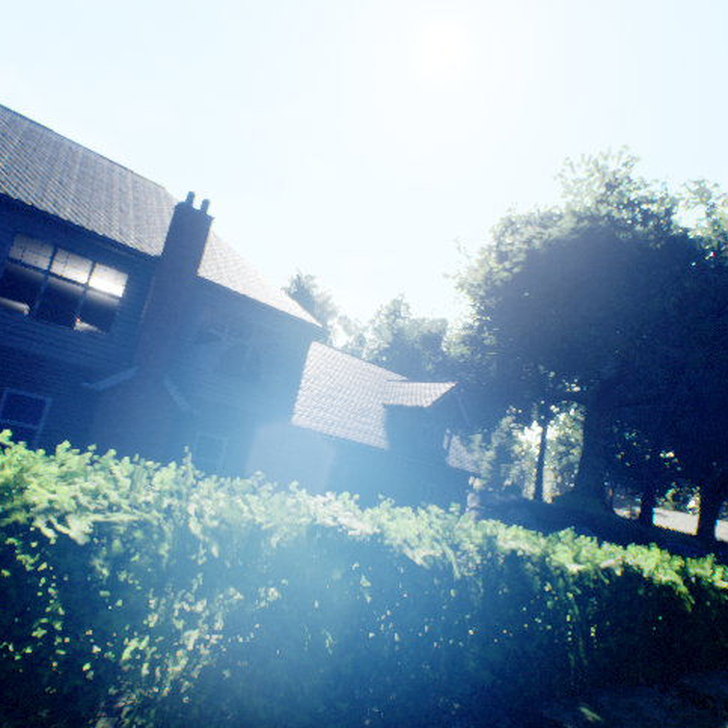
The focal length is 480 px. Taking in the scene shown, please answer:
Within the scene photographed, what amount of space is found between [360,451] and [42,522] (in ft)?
50.5

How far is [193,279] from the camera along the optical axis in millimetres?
13441

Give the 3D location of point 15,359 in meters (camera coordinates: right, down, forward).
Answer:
(-8.51, -0.10, 11.09)

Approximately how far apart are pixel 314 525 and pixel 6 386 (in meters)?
10.1

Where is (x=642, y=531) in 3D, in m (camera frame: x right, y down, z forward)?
(16.16, 9.82, 29.55)

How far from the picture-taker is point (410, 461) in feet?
65.2

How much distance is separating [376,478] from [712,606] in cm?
1026

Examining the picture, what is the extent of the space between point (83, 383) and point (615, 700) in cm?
1258

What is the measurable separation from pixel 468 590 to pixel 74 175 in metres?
15.5

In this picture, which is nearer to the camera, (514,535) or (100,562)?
(100,562)

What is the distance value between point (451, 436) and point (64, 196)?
55.9 feet

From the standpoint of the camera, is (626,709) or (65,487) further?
(626,709)

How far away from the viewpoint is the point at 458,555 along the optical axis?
6934 millimetres

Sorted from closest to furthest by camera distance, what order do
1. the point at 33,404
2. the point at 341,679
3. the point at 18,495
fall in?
the point at 18,495
the point at 341,679
the point at 33,404

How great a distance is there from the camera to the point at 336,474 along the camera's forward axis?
697 inches

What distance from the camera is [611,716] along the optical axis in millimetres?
7680

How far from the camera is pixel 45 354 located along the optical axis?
11.5 metres

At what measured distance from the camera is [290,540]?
5.03 meters

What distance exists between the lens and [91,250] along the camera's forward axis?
40.1 ft

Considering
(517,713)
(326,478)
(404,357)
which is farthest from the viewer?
(404,357)

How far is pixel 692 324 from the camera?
2922 cm

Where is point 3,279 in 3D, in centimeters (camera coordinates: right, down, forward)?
(-1512, -352, 1905)
